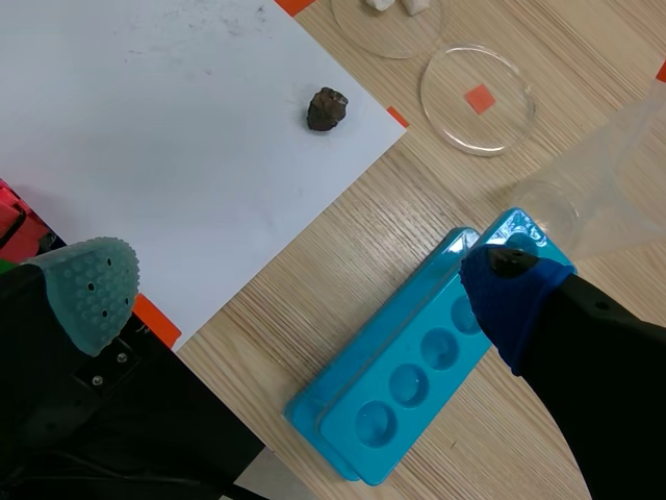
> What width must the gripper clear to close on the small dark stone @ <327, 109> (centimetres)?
2.4 centimetres
